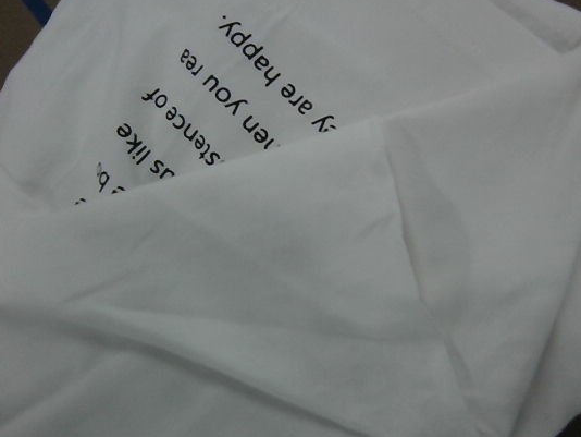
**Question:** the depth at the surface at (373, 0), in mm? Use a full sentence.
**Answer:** The surface at (373, 0) appears at a camera distance of 227 mm.

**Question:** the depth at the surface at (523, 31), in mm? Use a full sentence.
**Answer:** The surface at (523, 31) appears at a camera distance of 203 mm.

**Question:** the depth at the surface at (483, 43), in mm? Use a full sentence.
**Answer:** The surface at (483, 43) appears at a camera distance of 208 mm.

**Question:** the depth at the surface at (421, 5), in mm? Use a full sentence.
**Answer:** The surface at (421, 5) appears at a camera distance of 219 mm.

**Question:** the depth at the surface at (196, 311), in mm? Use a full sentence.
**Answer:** The surface at (196, 311) appears at a camera distance of 224 mm.

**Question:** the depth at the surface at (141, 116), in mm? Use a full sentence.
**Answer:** The surface at (141, 116) appears at a camera distance of 255 mm.

